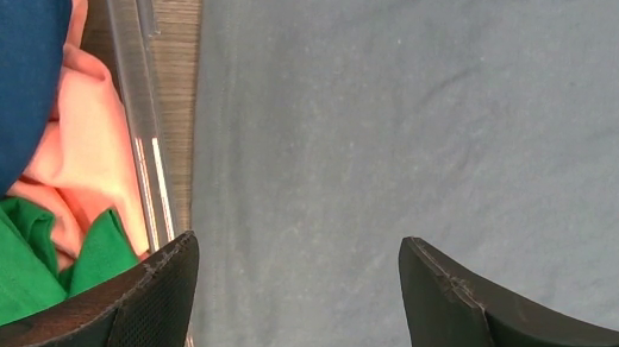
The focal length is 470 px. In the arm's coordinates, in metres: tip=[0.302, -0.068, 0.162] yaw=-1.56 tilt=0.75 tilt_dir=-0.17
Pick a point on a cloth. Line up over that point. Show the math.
Cloth: pixel (0, 1)
Spot straight below the gripper: (266, 180)
Error right in the image ≈ -0.119 m
Error up in the image ≈ 0.089 m
Image right, in the arm's axes = (cos(yaw), sin(yaw)) = (cos(-1.56), sin(-1.56)) = (0.011, -1.000)
Image up, in the arm's axes = (-sin(yaw), cos(yaw)) = (1.000, 0.011)
Move = error right · image right + error up · image up = -0.119 · (0.011, -1.000) + 0.089 · (1.000, 0.011) = (0.088, 0.120) m
Target = tip + move = (0.302, -0.068) + (0.088, 0.120) = (0.390, 0.052) m
Length of the move = √(0.088² + 0.120²) = 0.149 m
Lined up before moving (within 0.02 m)? 0.149 ≥ 0.02, so no
